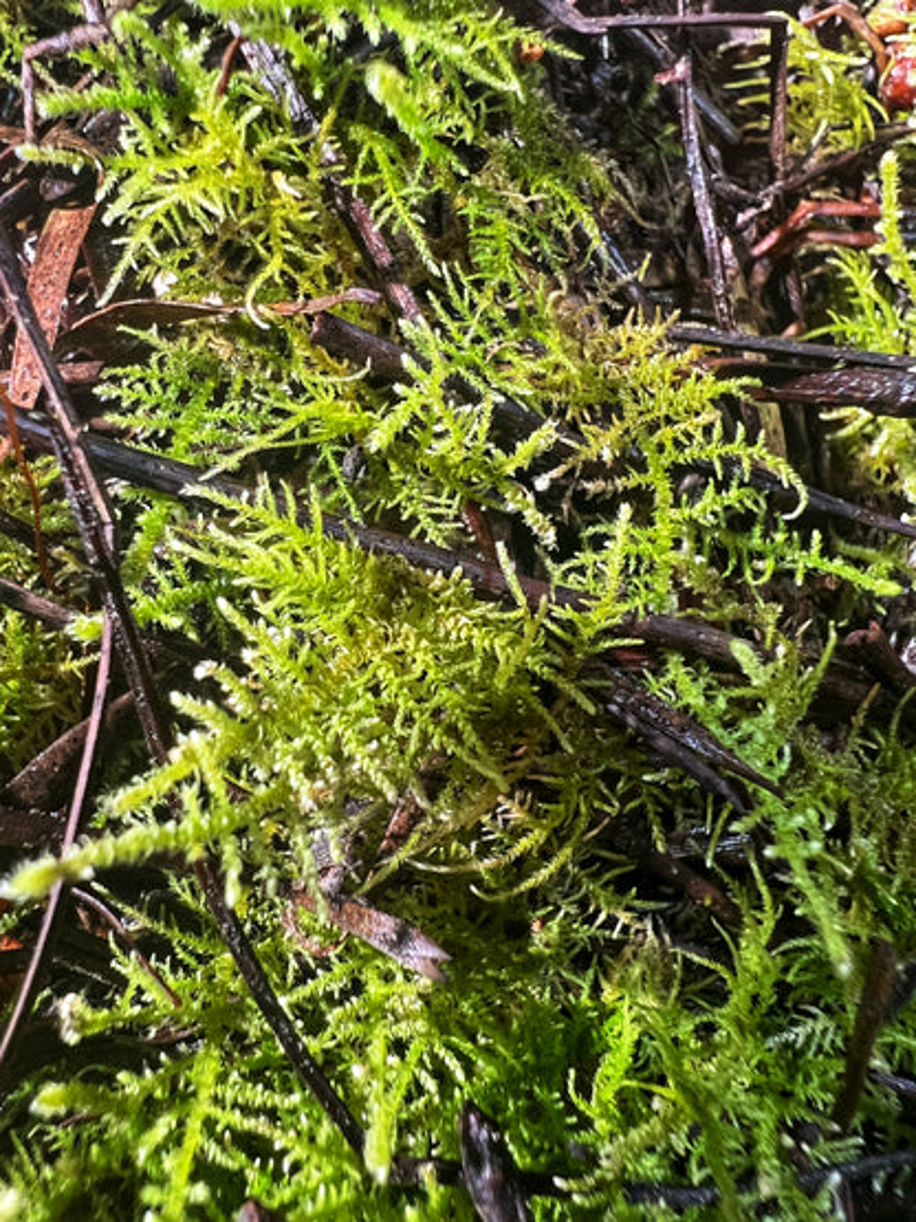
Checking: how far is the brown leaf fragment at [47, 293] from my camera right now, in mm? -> 106 mm
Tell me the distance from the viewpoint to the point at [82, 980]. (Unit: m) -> 0.098 m
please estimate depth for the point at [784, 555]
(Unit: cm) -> 10.2 cm
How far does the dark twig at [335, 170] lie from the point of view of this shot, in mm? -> 101 mm
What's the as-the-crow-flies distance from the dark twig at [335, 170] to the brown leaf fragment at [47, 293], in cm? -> 2.8 cm
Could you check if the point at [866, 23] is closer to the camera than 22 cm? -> Yep
